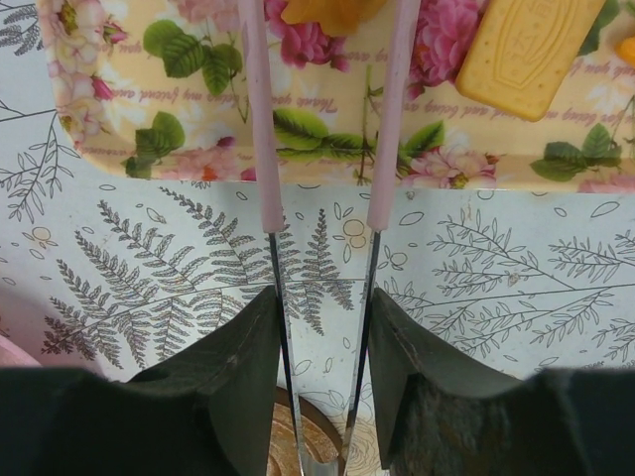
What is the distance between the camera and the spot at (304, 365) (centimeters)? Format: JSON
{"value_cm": 21}

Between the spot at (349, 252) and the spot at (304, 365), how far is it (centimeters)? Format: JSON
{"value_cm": 6}

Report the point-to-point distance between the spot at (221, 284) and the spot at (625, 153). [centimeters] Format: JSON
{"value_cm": 17}

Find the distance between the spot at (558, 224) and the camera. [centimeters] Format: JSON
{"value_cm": 18}

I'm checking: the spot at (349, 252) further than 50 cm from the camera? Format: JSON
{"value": false}

